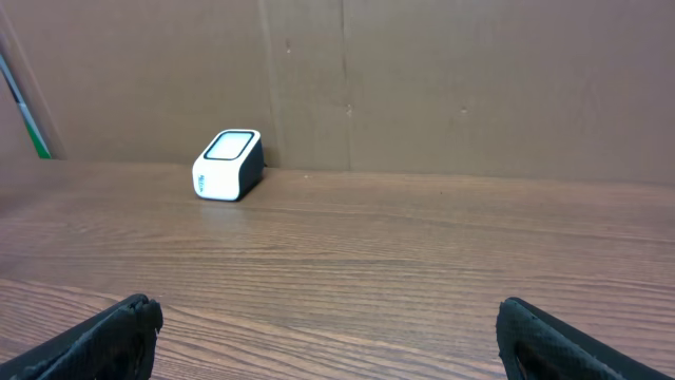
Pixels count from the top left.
Compute the depth of the spot at (278, 254) in camera coordinates. (Unit: cm) 42.9 cm.
depth from camera for the spot at (332, 78)
(Unit: cm) 59.3 cm.
The spot at (391, 196) or the spot at (346, 295): which one is nearer the camera? The spot at (346, 295).
How far is the spot at (42, 231) from me, looking through this camera, in cm? 52.4 cm.
Please tell me the depth of the spot at (292, 95) as seen from the camera. (Unit: cm) 62.7 cm.
How far from the camera would you say the spot at (236, 91) is, in cm? 65.4 cm.
